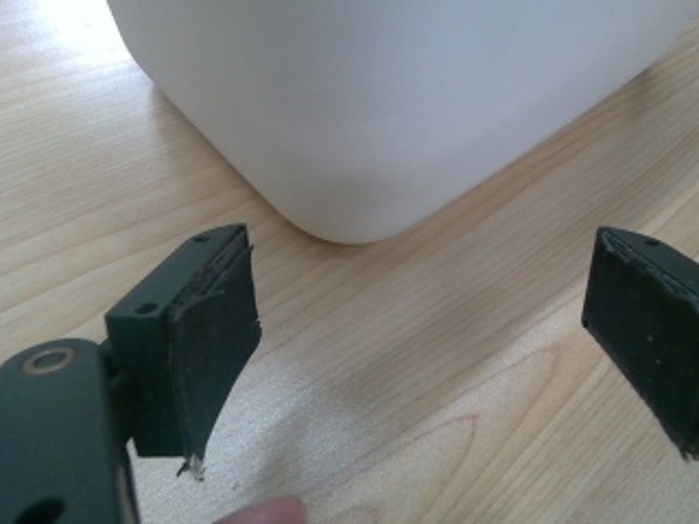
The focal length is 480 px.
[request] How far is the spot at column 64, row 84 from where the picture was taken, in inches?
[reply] 8.7 in
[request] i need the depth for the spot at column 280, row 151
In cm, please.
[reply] 14.3 cm
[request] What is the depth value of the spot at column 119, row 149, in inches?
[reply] 7.9 in
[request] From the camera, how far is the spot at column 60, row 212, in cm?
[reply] 18.1 cm
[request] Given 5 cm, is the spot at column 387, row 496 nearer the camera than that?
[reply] Nope
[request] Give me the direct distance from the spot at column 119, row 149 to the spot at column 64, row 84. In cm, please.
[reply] 5.3 cm
